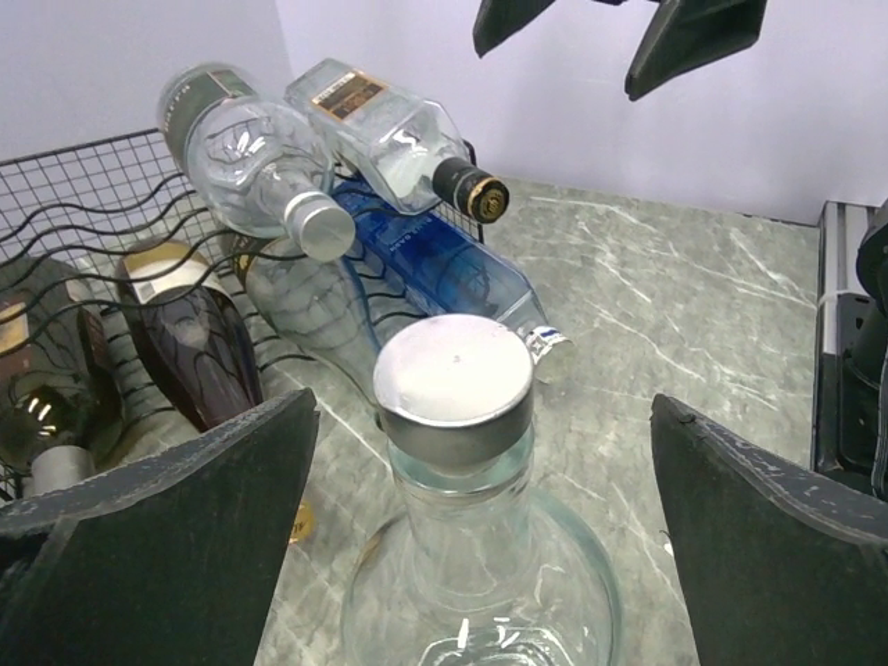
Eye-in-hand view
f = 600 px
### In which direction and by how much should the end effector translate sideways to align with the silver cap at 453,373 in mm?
5 mm to the left

